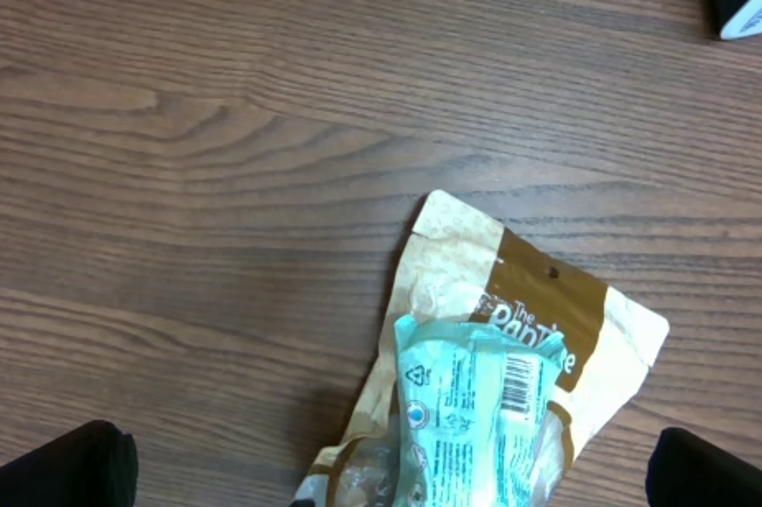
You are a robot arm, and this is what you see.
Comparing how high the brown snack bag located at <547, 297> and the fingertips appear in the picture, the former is higher.
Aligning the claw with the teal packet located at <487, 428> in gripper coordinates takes 5 cm right and 10 cm down.
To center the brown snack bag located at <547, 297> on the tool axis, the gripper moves 8 cm right and 6 cm down.
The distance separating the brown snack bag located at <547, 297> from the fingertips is 19 cm.
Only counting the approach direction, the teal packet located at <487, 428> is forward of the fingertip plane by 11 cm.
